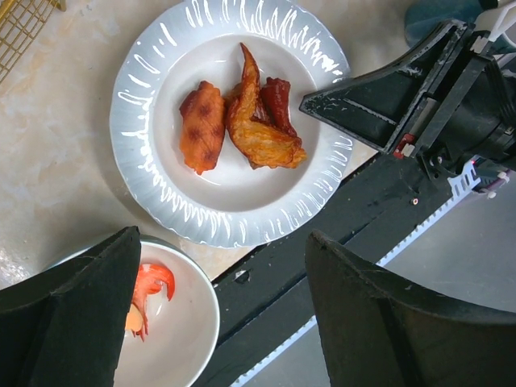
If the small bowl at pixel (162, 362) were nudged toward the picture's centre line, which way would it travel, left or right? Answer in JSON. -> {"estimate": "right"}
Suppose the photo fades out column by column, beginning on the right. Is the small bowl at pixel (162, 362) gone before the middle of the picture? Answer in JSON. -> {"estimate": "no"}
